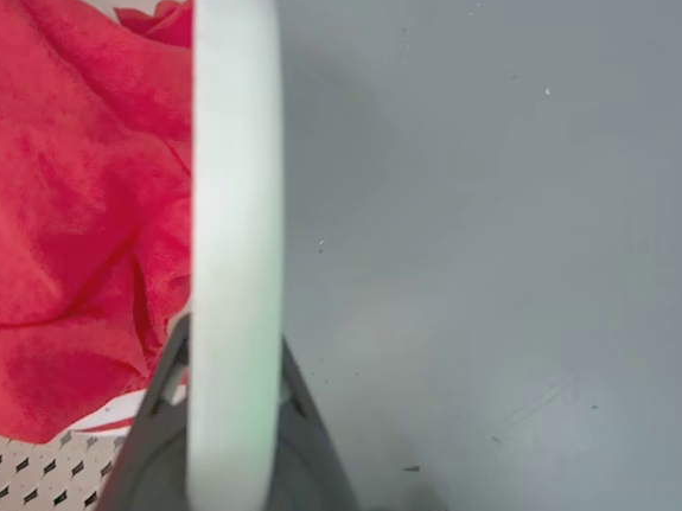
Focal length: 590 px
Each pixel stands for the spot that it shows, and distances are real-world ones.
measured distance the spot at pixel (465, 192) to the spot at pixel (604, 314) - 0.086 meters
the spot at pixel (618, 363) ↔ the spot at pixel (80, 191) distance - 0.258 meters
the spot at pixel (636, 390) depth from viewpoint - 0.311 meters
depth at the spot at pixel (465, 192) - 0.297 meters
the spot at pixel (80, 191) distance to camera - 0.197 meters
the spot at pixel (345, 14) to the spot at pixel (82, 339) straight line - 0.187 meters
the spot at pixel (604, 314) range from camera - 0.305 meters
